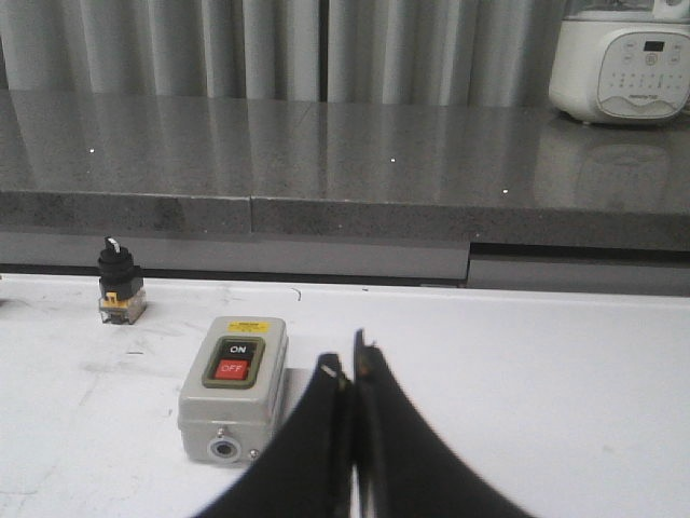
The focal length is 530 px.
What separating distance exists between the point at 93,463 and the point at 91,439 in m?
0.022

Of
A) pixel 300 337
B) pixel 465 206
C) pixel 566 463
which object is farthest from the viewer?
pixel 465 206

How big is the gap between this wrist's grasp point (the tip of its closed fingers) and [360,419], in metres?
0.025

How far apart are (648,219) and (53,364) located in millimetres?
539

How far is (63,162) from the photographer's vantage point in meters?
0.616

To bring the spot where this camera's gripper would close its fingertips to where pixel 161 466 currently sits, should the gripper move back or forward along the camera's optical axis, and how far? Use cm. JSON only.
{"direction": "forward", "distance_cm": 21.8}

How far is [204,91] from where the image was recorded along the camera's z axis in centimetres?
112.7

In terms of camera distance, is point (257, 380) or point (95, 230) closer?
point (257, 380)

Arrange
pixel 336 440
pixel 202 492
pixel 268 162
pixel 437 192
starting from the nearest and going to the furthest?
pixel 336 440
pixel 202 492
pixel 437 192
pixel 268 162

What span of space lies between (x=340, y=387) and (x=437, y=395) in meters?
0.328

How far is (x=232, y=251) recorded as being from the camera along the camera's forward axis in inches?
22.02

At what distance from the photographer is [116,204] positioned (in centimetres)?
52.4

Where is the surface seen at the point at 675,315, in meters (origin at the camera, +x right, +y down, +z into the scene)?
(0.322, 0.067, 0.517)

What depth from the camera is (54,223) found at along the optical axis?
1.756ft

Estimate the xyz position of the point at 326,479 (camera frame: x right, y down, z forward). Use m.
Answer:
(-0.002, 0.030, 0.069)

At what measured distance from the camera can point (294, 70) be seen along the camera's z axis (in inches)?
42.40

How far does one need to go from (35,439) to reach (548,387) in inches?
14.46

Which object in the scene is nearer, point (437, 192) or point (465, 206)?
point (465, 206)

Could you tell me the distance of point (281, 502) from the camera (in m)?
0.064

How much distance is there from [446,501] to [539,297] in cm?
51.3

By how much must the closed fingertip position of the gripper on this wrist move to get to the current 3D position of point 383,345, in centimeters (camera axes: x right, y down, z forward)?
(3.3, 5.4, 34.4)

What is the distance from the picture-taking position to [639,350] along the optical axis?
462 mm

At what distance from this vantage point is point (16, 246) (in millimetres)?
562

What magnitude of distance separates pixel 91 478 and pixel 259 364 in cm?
11.9

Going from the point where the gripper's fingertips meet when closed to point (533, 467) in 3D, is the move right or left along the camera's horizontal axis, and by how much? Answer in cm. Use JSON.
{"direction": "right", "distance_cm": 11.8}

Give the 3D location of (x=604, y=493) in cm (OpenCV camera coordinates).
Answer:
(15.8, 14.9, 32.3)

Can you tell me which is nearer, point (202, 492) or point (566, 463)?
point (202, 492)
